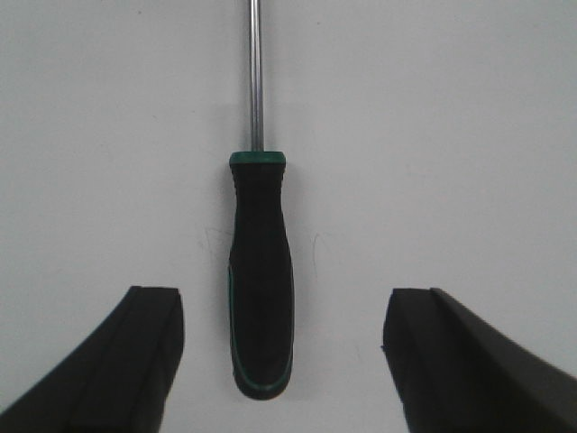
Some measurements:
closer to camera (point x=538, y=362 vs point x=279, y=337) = Point x=538, y=362.
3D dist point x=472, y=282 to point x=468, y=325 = 16cm.
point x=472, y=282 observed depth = 23cm.
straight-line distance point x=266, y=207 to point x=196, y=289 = 6cm.
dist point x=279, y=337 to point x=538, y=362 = 13cm.
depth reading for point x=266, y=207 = 20cm.
